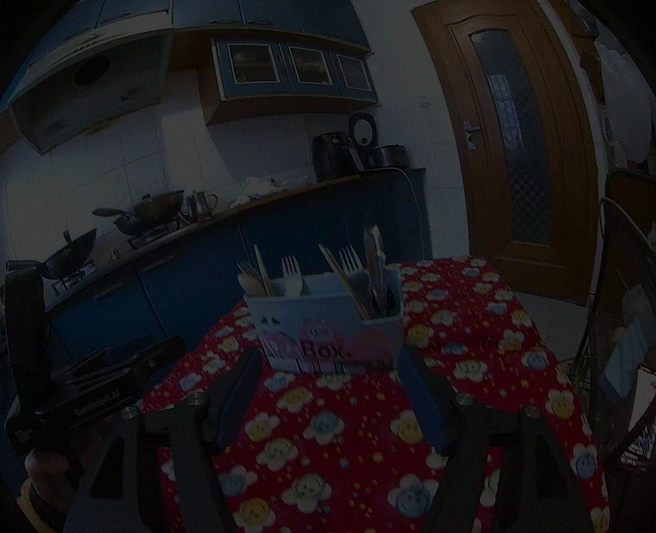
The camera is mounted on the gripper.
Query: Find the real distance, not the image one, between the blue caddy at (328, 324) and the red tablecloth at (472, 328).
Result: 20 cm
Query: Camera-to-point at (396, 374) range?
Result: 27 cm
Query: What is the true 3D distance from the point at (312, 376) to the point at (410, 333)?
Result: 15 cm
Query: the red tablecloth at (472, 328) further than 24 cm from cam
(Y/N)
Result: Y
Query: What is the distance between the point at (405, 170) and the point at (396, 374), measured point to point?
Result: 149 cm
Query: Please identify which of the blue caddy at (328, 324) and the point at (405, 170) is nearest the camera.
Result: The blue caddy at (328, 324)
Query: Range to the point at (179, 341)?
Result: 17 cm
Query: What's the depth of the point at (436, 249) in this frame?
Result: 163 cm
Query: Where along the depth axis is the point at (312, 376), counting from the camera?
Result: 30 cm
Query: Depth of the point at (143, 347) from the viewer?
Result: 20 cm
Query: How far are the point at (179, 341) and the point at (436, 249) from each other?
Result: 173 cm
